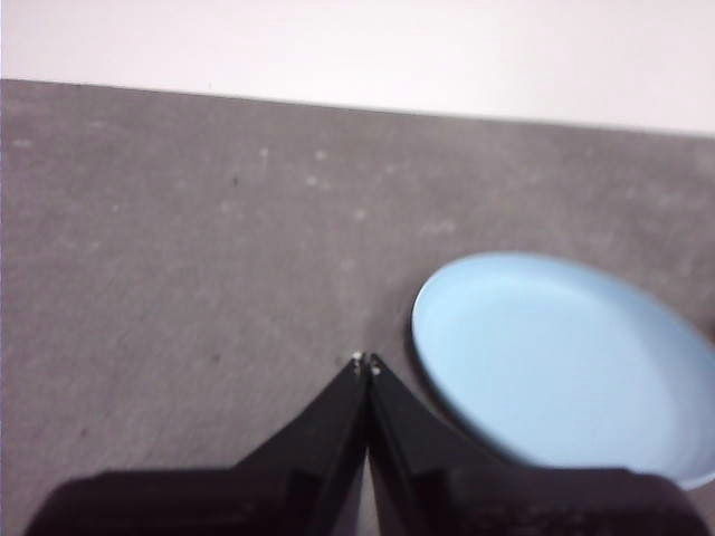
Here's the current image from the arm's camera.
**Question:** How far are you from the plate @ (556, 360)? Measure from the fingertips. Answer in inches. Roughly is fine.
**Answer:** 9 in

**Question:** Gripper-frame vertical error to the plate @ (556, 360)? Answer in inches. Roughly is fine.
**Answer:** down by 4 in

